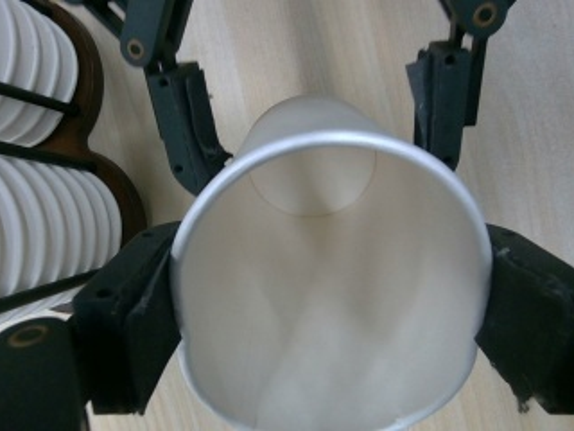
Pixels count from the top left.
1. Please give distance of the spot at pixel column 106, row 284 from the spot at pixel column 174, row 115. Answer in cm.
about 6.4 cm
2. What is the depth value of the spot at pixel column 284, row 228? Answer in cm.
about 17.9 cm
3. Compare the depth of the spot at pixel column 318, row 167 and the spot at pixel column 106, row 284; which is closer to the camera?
the spot at pixel column 106, row 284
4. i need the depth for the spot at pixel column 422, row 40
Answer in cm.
about 21.2 cm
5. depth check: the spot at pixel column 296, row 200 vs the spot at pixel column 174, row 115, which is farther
the spot at pixel column 296, row 200
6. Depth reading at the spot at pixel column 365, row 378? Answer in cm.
about 10.1 cm
